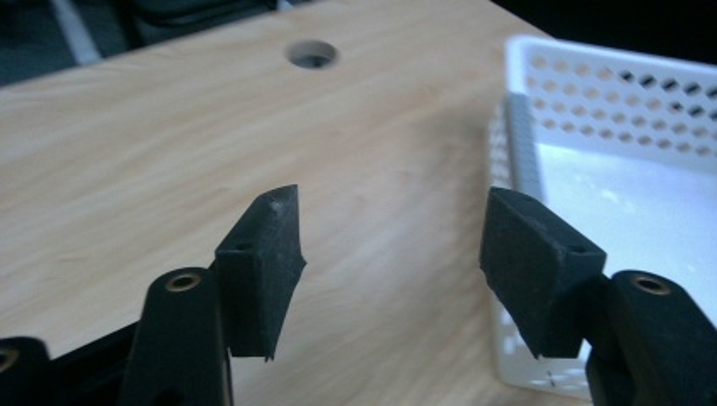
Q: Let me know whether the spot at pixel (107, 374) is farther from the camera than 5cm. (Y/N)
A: Y
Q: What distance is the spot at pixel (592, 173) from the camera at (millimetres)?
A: Approx. 286mm
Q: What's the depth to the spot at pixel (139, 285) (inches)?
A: Approx. 8.3in
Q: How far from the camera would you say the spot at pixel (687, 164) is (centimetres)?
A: Approx. 29.0cm
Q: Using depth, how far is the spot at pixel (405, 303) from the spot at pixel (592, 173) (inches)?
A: Approx. 7.5in
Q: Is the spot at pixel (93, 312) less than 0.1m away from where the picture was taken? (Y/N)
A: N
